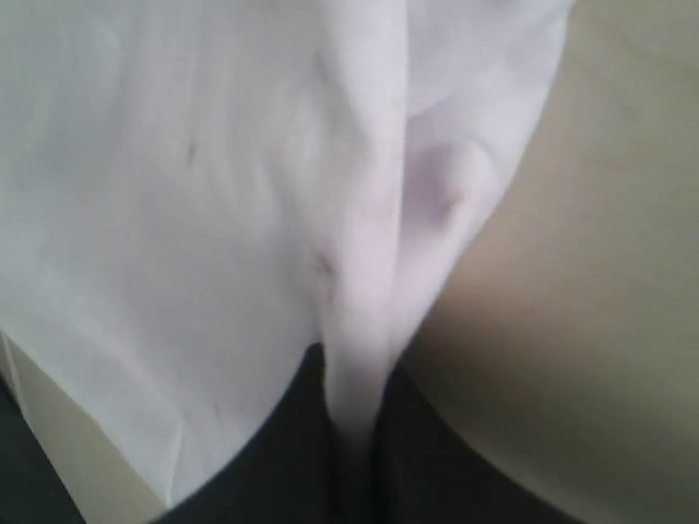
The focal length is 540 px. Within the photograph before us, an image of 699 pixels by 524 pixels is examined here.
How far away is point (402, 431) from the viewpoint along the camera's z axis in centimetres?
8.1

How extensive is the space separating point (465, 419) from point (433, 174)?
2.14 inches

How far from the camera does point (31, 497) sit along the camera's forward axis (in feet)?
1.39

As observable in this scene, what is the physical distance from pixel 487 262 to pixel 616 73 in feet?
0.13

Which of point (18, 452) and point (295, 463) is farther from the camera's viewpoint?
point (18, 452)

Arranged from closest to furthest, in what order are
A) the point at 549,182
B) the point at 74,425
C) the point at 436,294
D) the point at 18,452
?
the point at 549,182 < the point at 436,294 < the point at 74,425 < the point at 18,452

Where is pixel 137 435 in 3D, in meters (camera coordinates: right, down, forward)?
(-0.091, 0.085, 0.234)

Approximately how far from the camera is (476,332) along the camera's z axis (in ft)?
0.37

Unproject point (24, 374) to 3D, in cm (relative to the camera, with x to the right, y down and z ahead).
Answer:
(-23.6, 9.9, 39.7)

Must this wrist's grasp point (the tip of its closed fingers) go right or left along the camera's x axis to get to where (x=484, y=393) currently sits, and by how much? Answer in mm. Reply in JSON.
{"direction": "right", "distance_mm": 27}

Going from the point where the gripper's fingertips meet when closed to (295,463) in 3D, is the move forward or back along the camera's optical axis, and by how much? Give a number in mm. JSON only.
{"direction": "back", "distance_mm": 47}

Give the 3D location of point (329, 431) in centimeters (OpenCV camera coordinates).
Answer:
(-0.3, 3.0, 8.5)

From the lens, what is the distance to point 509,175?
100mm

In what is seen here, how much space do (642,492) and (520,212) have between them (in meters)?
0.05

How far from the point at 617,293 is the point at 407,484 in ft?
0.16

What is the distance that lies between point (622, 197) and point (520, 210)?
0.02m

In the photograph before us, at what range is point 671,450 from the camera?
9.0 centimetres

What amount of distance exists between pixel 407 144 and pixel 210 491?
7.3 centimetres

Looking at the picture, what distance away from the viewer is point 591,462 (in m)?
0.10

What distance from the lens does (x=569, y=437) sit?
102 mm

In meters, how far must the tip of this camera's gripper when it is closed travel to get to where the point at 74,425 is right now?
0.28

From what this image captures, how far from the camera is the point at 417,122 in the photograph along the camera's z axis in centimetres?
10.9

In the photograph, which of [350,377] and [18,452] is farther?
[18,452]

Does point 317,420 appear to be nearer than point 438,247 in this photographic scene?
Yes

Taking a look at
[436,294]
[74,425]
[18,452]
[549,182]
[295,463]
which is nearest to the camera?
[295,463]

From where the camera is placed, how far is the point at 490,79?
0.323 feet

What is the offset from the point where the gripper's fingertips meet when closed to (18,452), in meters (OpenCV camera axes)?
(-0.257, 0.132, 0.300)
